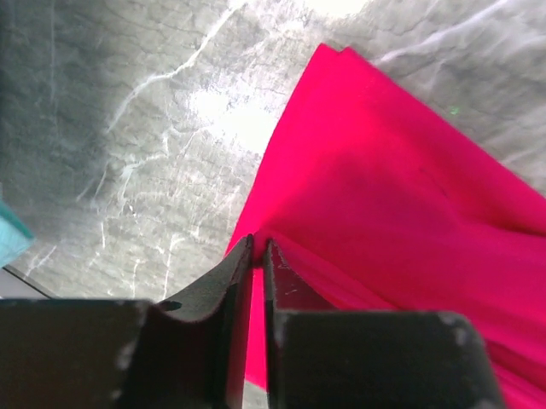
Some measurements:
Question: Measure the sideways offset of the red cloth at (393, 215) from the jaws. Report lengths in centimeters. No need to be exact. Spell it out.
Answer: six centimetres to the right

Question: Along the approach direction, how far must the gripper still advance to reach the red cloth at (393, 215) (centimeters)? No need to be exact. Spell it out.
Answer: one centimetre

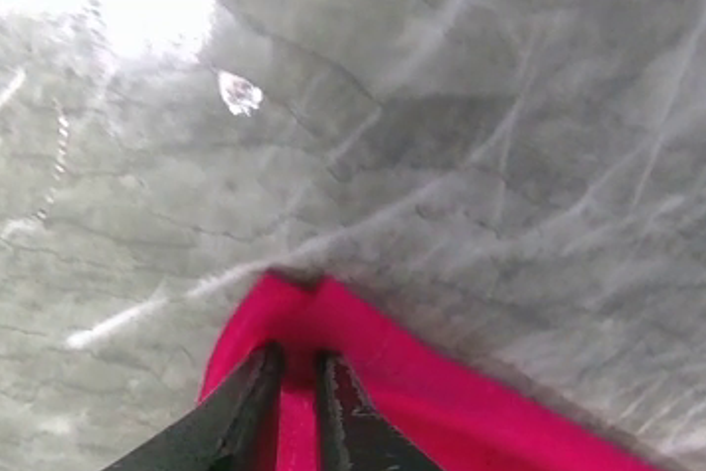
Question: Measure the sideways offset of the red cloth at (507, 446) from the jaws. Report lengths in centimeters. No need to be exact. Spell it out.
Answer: four centimetres to the right

